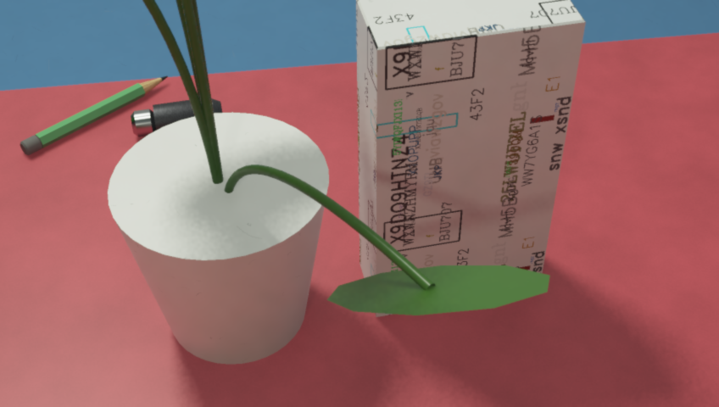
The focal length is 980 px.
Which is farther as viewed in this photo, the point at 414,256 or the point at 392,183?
the point at 414,256

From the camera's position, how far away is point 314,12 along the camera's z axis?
2030 millimetres

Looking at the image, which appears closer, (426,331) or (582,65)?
(426,331)

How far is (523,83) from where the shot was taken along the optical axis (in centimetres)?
41.3

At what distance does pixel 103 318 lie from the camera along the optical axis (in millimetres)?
498

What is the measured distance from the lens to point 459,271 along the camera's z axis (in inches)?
12.95

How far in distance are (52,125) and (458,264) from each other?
0.274 m

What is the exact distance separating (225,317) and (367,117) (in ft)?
0.362

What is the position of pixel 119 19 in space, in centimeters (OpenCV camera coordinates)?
(-49.4, -37.9, 201.8)

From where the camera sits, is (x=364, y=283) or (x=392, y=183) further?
(x=392, y=183)

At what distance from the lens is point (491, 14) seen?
402mm

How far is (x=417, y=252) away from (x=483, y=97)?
9.1 centimetres

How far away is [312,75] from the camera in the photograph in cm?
64.9

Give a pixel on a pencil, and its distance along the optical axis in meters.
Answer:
(87, 116), 0.607 meters

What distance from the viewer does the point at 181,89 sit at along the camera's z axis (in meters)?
0.639

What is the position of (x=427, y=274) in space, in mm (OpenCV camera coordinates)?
(23, 24, 337)

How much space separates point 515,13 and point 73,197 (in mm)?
290

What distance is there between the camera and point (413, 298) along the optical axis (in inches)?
12.28
